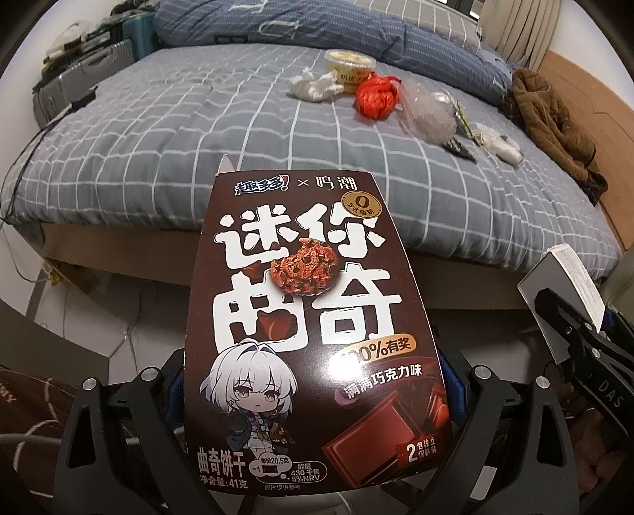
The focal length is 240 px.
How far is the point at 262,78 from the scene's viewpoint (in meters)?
0.330

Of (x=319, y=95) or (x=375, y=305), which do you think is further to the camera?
(x=319, y=95)

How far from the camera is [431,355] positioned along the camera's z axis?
0.248 feet

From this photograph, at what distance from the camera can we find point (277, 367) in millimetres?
73

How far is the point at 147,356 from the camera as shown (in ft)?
1.748

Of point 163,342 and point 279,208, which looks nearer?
point 279,208

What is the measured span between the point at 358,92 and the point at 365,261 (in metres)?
0.280

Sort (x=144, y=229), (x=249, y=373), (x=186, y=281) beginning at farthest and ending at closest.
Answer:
(x=186, y=281) → (x=144, y=229) → (x=249, y=373)

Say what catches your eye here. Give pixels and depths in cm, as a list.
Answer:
- brown cookie box (317, 317): 8.3 cm
- bed (159, 157): 20.3 cm

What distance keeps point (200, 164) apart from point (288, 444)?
0.771 ft

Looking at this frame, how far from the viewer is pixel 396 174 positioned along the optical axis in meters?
0.223

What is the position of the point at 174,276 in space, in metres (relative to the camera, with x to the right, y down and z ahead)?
(-0.248, 0.029, 0.382)

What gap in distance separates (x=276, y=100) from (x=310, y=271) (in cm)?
28.5

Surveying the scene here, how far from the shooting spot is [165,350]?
0.554 metres

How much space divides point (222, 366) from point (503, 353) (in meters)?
0.973

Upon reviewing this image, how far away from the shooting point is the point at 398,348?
0.077m

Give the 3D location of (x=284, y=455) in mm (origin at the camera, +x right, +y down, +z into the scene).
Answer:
(-9, 59, 56)

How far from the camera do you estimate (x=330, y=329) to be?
0.081 metres
